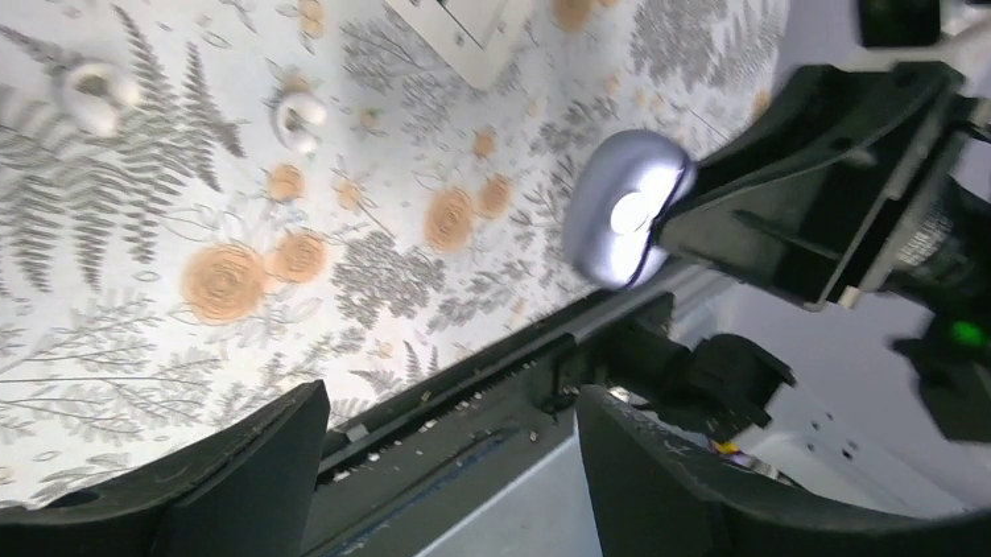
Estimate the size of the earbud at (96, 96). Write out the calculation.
Actual size: about 2.6 cm
Opposite edges: (76, 122), (118, 69)
Size in the image = sqrt((118 - 76)^2 + (122 - 69)^2) = 68 px
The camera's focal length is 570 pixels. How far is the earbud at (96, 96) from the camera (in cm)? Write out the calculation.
Depth = focal length * actual size / size in the image = 570 * 2.6 / 68 = 21.8 cm
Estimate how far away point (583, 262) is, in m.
0.234
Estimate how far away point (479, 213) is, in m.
0.381
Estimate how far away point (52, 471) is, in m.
0.251
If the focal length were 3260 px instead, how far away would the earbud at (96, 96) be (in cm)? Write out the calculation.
Depth = focal length * actual size / size in the image = 3260 * 2.6 / 68 = 124.6 cm
